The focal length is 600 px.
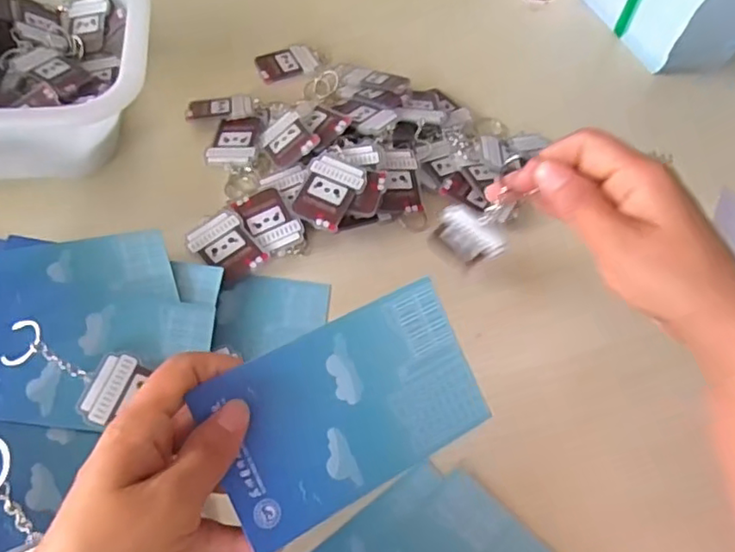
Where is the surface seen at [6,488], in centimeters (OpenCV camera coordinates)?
(-16.5, 9.7, 26.0)

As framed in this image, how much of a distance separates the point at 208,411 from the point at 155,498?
52 millimetres

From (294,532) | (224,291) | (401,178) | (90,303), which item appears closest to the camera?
(294,532)

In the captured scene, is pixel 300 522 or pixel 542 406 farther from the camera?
pixel 542 406

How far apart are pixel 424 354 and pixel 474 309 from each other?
0.098 m

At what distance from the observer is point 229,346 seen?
1.152 ft

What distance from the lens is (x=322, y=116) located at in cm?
45.3

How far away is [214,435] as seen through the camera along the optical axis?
0.241m

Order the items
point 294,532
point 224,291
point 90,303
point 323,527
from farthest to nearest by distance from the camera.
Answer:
point 224,291, point 90,303, point 323,527, point 294,532

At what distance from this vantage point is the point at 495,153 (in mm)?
461

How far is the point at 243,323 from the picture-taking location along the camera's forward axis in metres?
0.364

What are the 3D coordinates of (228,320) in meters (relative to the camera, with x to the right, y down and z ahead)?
(-0.086, 0.027, 0.364)

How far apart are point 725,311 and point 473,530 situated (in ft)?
0.511

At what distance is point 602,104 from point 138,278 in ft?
1.685

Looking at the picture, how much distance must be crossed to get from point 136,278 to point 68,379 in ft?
0.243

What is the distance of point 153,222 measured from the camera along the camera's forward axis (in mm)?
452

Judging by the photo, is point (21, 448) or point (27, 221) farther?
point (27, 221)

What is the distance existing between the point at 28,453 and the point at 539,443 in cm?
27.5

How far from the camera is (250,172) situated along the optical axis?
438mm

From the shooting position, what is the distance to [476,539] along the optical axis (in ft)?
0.998

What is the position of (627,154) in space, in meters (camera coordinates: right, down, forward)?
(0.122, -0.057, 0.294)

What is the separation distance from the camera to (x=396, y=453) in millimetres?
286

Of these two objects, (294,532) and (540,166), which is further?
(540,166)
